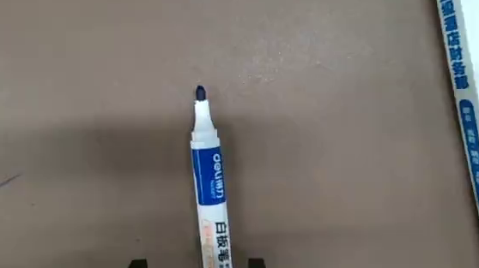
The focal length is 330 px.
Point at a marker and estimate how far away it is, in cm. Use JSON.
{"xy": [204, 143], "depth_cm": 15.9}
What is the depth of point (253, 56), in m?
0.17
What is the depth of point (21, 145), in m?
0.17
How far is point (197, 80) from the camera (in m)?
0.17
